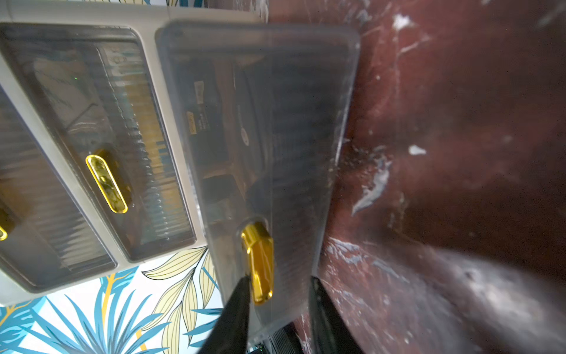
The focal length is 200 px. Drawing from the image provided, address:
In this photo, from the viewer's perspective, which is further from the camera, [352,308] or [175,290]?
[175,290]

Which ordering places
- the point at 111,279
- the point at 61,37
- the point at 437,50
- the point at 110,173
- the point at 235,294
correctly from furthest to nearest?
the point at 111,279 → the point at 110,173 → the point at 61,37 → the point at 235,294 → the point at 437,50

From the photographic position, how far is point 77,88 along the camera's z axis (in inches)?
4.94

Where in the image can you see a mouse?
(251, 122)

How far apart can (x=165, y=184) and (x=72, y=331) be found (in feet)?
2.70

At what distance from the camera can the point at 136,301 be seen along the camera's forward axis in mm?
679

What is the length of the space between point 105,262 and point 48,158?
0.353 ft

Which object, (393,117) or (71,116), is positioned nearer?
(393,117)

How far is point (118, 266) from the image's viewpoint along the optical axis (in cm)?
19.9

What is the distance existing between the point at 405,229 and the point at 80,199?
0.718ft

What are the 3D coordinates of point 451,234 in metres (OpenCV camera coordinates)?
(0.057, 0.019, 0.065)

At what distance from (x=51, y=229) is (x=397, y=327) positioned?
254 millimetres

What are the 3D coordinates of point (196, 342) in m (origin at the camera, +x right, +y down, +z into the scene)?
(-0.293, 0.562, 0.712)

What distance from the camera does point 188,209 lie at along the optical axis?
199 millimetres

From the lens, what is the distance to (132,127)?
0.481ft

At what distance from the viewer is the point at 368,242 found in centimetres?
10.1

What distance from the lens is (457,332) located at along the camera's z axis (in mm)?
69

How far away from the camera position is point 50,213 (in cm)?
15.7
